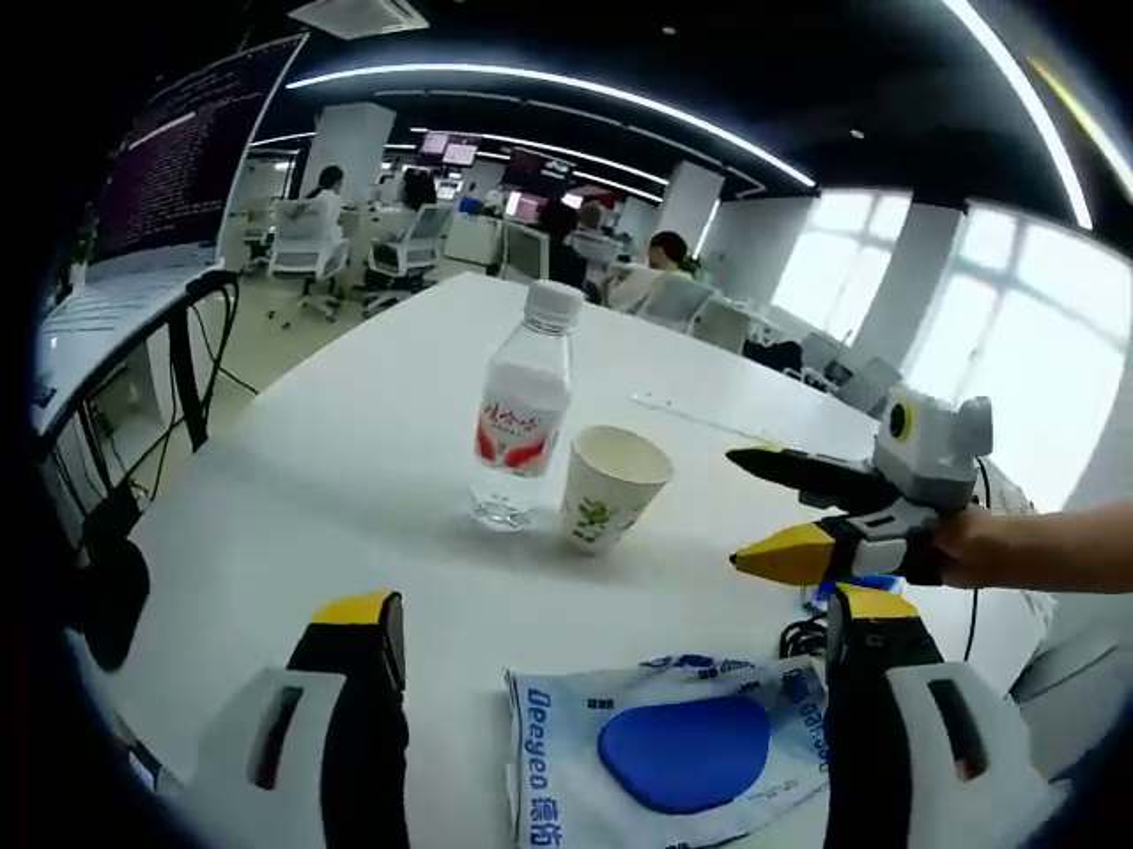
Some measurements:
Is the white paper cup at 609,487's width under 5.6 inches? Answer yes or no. yes
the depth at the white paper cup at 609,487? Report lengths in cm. 24 centimetres
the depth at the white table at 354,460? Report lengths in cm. 27 centimetres
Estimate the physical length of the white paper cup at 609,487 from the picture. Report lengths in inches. 4 inches
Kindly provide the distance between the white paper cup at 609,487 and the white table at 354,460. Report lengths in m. 0.22 metres
